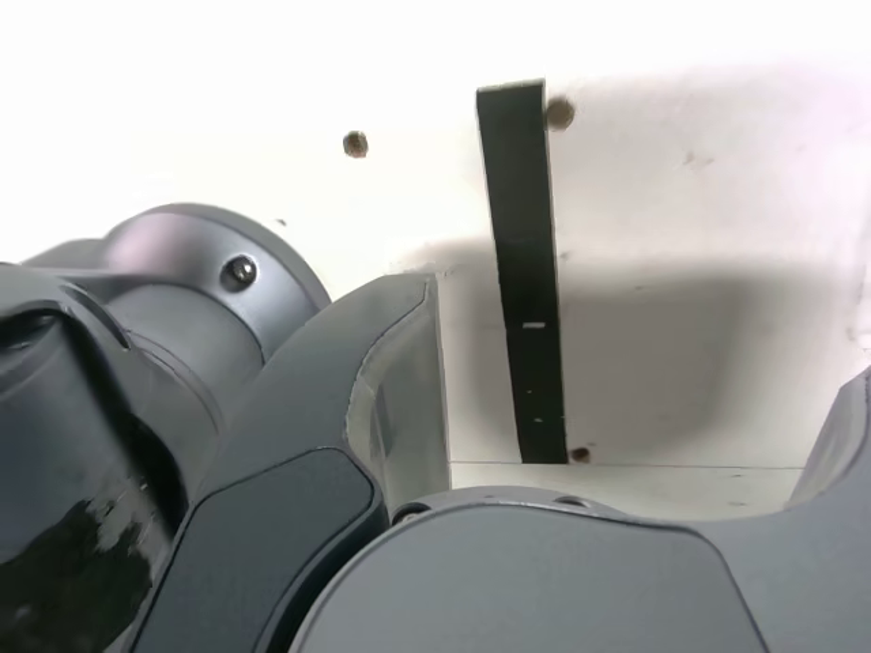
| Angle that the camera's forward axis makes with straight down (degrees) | 32 deg |
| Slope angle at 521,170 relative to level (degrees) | 0 deg |
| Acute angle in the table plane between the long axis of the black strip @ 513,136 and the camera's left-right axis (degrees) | 80 deg |
